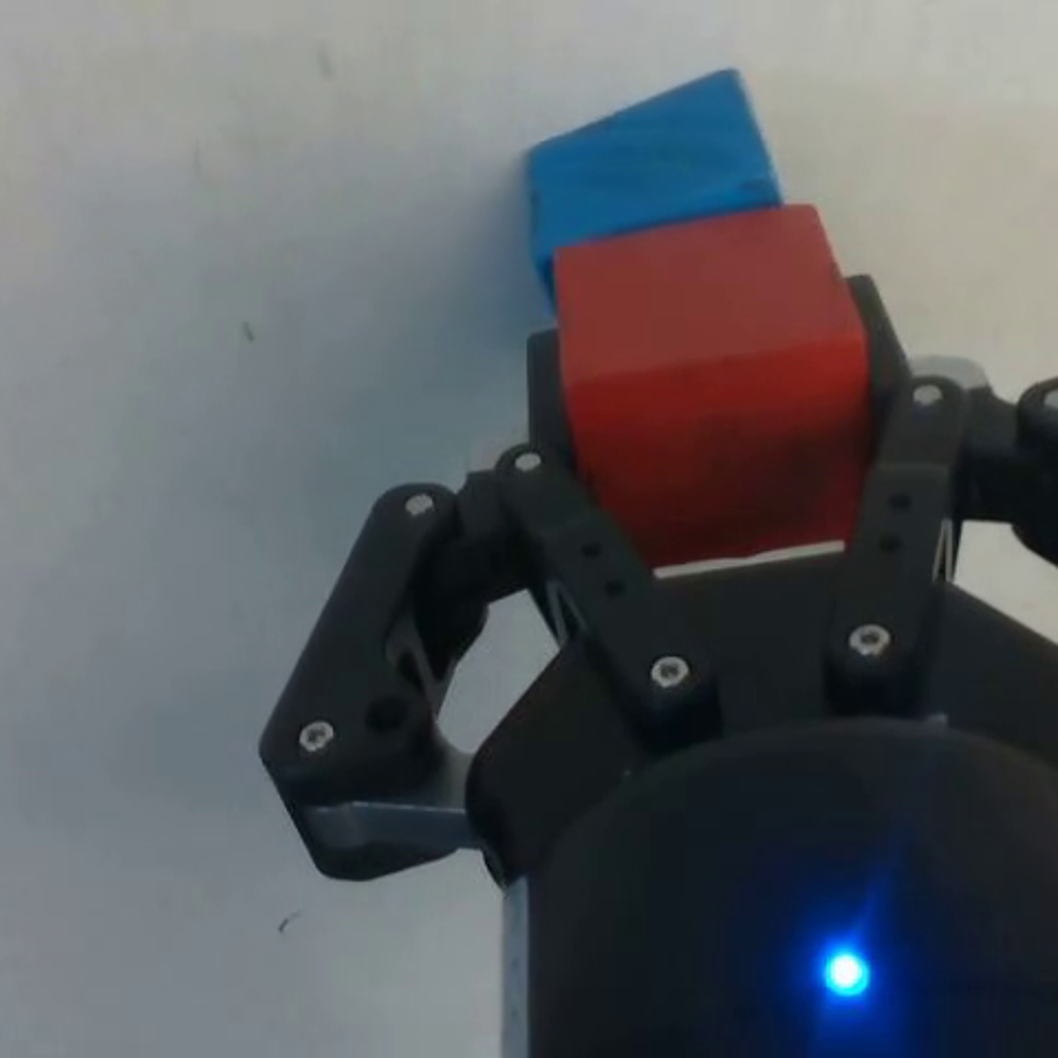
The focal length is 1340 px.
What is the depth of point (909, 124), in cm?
30.0
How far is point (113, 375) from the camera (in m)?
0.33
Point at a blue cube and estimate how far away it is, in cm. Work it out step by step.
Location: (642, 162)
Edge pixels: (529, 229), (758, 132)
Size in the image = sqrt((758 - 529)**2 + (229 - 132)**2) = 249 px
Real size ~ 4.9 cm
Depth = focal length * real size / size in the image = 1340 * 4.9 / 249 = 26.4 cm
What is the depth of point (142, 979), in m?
0.51
